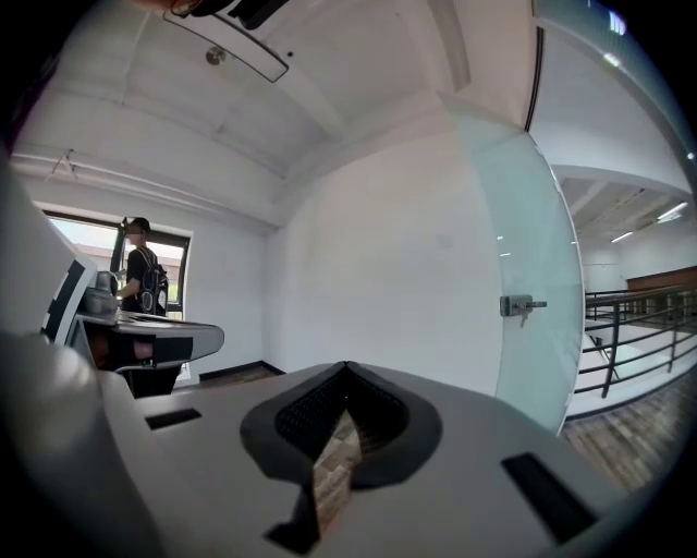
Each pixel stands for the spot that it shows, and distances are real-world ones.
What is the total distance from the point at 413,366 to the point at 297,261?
61.36 inches

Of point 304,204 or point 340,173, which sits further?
point 304,204

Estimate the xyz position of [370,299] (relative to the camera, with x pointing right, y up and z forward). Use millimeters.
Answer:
(170, -158, 1324)

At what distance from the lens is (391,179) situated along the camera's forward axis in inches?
52.31

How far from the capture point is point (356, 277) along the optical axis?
141.5 cm

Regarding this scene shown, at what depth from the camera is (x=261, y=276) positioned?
2.223m

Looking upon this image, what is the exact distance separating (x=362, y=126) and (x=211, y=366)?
354.7cm

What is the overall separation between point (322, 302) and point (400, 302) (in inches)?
29.50

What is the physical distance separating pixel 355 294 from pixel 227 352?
1.810 meters

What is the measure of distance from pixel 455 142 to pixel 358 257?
1.371 meters

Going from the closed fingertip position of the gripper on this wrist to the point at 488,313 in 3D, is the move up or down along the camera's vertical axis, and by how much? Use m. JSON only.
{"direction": "down", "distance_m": 0.165}

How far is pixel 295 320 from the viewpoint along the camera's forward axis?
1761 millimetres

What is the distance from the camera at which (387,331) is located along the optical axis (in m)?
1.223

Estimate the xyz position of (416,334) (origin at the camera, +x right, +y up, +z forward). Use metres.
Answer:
(0.480, -0.392, 1.109)

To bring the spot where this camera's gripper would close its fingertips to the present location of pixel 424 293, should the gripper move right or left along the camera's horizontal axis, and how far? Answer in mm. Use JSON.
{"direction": "right", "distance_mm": 536}

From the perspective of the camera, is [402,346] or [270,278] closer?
[402,346]

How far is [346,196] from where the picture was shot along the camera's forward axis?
5.140 ft

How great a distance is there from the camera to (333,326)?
1487 mm

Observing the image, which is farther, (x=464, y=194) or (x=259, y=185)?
(x=259, y=185)

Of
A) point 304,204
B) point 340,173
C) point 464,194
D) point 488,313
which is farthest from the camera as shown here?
point 304,204

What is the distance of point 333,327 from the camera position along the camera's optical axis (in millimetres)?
1486

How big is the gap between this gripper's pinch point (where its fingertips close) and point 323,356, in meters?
1.591

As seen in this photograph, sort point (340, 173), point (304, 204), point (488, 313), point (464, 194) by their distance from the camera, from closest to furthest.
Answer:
1. point (488, 313)
2. point (464, 194)
3. point (340, 173)
4. point (304, 204)

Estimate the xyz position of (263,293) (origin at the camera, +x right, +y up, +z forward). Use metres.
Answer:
(-1.234, -0.199, 2.178)

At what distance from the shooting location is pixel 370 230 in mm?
1389

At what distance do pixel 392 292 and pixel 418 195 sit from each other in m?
0.814

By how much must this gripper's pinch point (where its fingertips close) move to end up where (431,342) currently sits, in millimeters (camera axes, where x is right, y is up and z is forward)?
(581, -389, 940)
